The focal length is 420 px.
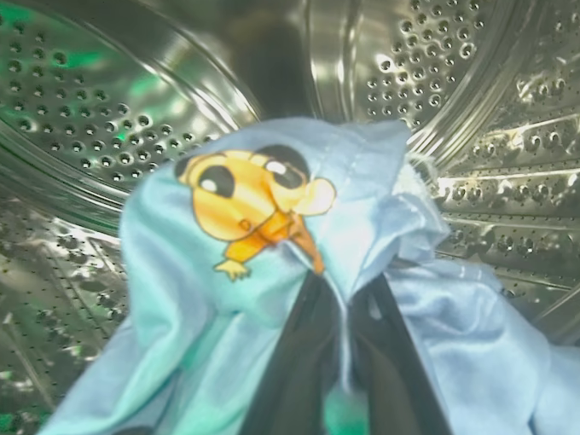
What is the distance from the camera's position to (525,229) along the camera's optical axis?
11.31 inches

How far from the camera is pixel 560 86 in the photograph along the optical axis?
0.954 ft

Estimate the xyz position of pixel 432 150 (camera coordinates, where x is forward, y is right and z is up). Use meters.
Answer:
(0.395, 0.138, 0.065)

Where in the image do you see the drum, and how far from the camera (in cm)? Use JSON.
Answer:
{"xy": [577, 65], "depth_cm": 27.6}

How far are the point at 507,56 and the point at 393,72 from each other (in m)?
0.103

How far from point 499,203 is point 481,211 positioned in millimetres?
18

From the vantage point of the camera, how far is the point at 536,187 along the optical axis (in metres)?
0.293

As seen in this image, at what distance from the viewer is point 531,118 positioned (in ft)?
1.023

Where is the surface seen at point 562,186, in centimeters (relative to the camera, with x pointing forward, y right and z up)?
(27.3, 19.2, 2.1)

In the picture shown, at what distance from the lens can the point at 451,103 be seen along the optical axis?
373 millimetres

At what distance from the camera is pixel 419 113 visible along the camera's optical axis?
37.8 cm

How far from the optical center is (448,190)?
0.379m

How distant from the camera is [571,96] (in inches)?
11.00

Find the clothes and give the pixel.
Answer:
(271, 234)

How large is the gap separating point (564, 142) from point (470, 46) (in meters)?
0.122
